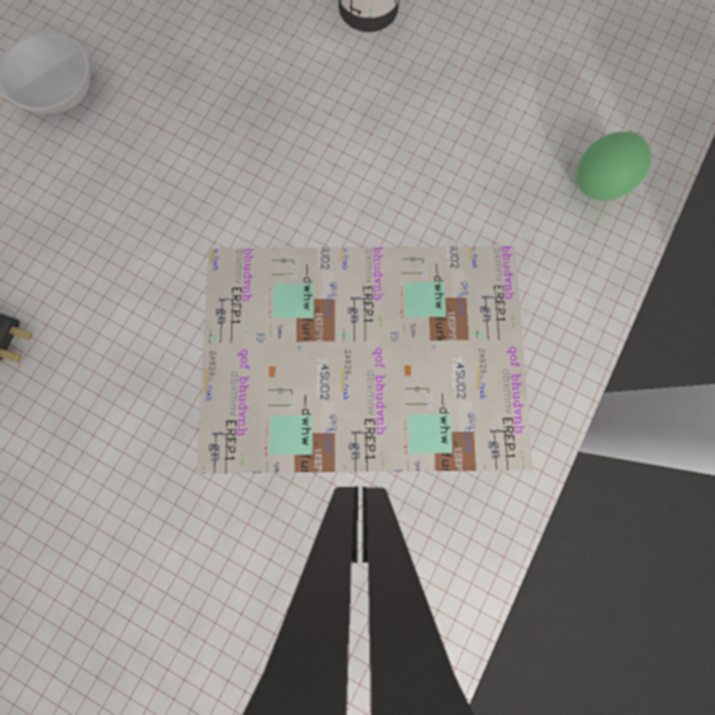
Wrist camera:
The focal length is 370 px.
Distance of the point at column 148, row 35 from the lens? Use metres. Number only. 0.391
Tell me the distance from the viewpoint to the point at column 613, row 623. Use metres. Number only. 0.856
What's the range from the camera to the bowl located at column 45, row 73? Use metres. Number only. 0.379
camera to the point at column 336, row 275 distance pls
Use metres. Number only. 0.351
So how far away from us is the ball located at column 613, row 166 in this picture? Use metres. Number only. 0.315
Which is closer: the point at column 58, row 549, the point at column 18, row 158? point at column 58, row 549
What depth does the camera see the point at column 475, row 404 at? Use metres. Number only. 0.333
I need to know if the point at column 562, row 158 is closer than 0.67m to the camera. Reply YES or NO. YES
